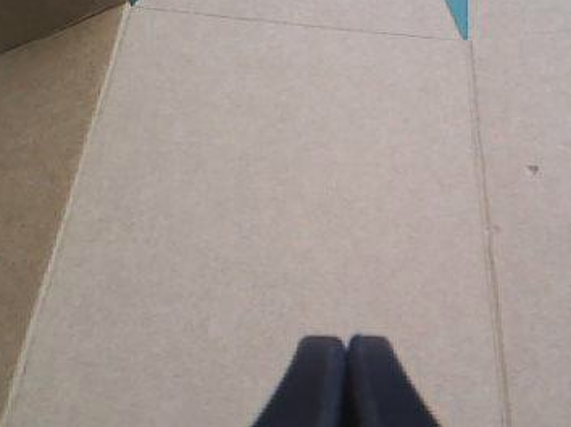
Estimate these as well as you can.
Which has more distance from the camera: the point at [441, 66] or the point at [208, 253]?
Answer:
The point at [441, 66].
Which has more distance from the camera: the point at [433, 263] or the point at [249, 352]?
Answer:
The point at [433, 263].
Which has more distance from the camera: the point at [533, 116] or the point at [358, 276]?
Answer:
The point at [533, 116].
Compute the depth of the flat box at [289, 189] in camera coordinates. Answer in centimeters.
Answer:
36.0 centimeters.
